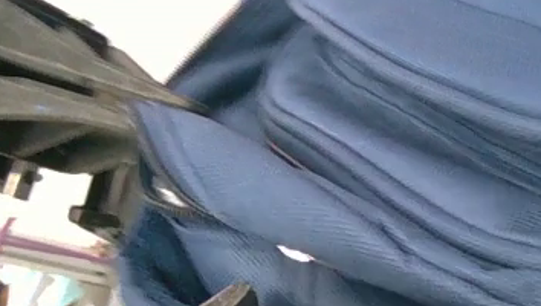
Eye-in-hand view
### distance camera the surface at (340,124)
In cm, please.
About 16.0 cm

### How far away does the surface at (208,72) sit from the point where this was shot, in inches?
About 10.8 in

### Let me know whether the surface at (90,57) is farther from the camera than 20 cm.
Yes

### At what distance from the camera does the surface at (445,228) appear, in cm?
About 11.5 cm

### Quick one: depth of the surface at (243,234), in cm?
About 15.9 cm

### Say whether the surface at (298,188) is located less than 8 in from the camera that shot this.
Yes

